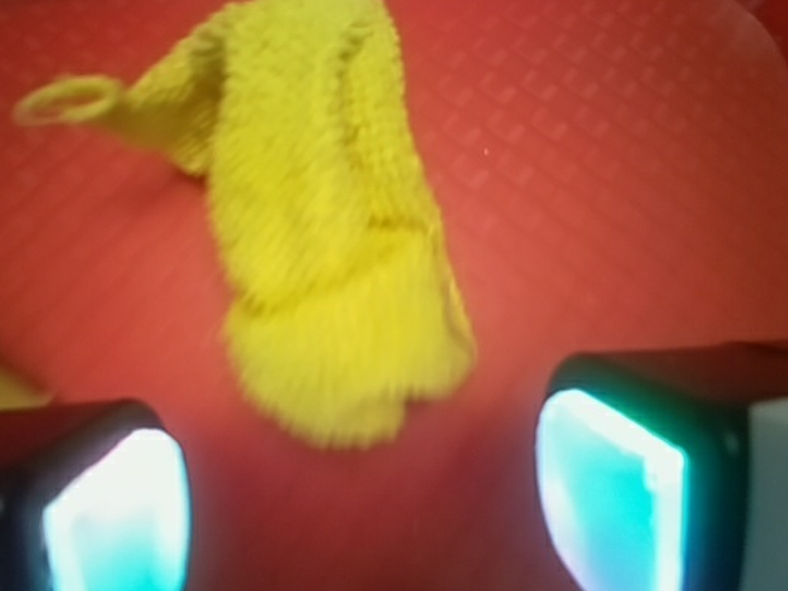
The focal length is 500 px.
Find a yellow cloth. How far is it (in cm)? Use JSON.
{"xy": [323, 211], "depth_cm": 7.4}
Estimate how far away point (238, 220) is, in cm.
7.5
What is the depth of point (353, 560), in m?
0.10
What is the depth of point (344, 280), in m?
0.07
